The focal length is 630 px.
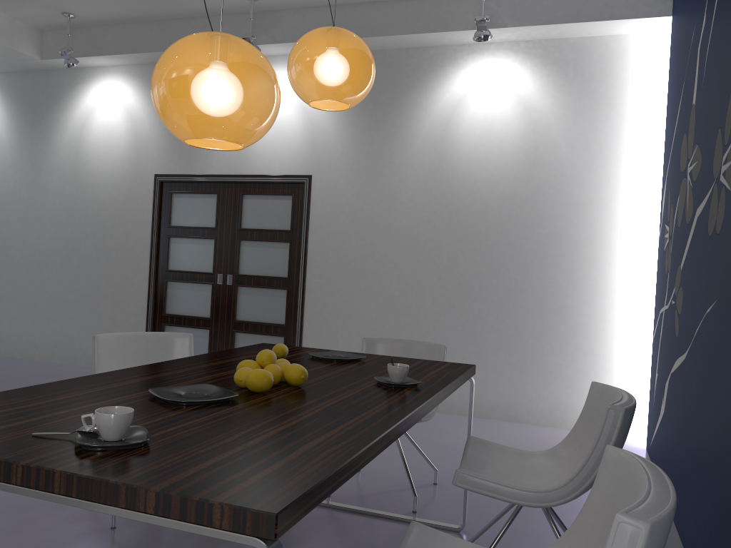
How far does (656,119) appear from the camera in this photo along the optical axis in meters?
4.97

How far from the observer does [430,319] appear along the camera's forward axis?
553cm

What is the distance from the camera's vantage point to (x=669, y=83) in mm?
4596

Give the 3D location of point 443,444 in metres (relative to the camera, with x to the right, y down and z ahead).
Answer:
(0.55, 1.21, 4.48)

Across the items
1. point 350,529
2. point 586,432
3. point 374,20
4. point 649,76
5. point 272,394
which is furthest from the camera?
point 374,20

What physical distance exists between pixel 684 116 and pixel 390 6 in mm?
2717

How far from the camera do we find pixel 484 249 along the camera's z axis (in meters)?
5.39

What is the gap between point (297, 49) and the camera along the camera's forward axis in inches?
96.7

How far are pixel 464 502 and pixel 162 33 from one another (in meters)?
5.25

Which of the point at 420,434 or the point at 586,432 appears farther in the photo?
the point at 420,434

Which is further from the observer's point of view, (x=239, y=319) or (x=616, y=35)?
(x=239, y=319)

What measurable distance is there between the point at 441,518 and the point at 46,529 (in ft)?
5.89

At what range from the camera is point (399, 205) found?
5.64m

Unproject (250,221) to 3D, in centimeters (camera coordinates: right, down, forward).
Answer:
(-112, -51, 617)

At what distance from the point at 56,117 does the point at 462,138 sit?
14.7ft

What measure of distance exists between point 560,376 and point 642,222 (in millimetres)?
1385

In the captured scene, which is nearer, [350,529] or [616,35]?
[350,529]

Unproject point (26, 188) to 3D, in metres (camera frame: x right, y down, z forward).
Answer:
(-3.77, -0.95, 7.05)

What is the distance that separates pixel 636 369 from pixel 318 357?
3.20 metres

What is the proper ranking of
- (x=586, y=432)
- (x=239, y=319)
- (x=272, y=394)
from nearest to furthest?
(x=272, y=394) → (x=586, y=432) → (x=239, y=319)

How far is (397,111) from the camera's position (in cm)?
566

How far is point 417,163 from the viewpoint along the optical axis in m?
5.59

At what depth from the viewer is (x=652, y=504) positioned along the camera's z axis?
1148 millimetres
